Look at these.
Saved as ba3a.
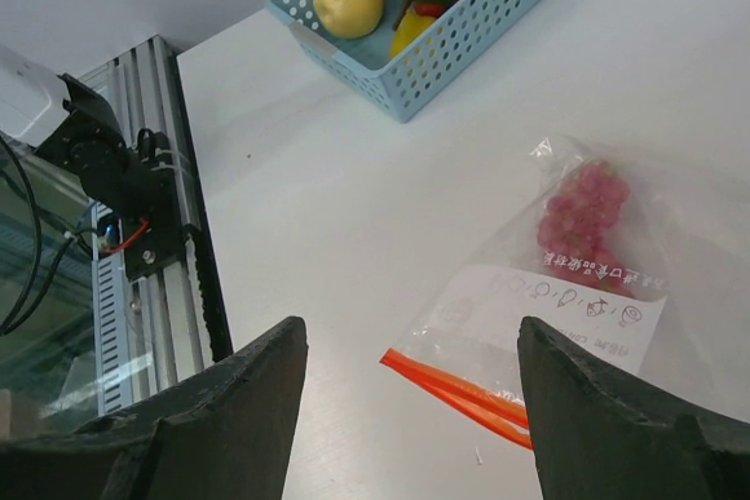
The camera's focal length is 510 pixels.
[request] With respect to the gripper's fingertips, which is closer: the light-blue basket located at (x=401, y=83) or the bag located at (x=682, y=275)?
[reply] the bag
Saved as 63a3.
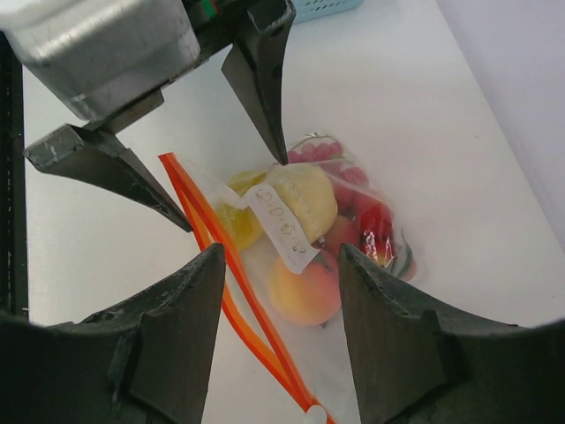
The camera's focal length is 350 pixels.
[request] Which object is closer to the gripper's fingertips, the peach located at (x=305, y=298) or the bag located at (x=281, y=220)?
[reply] the bag
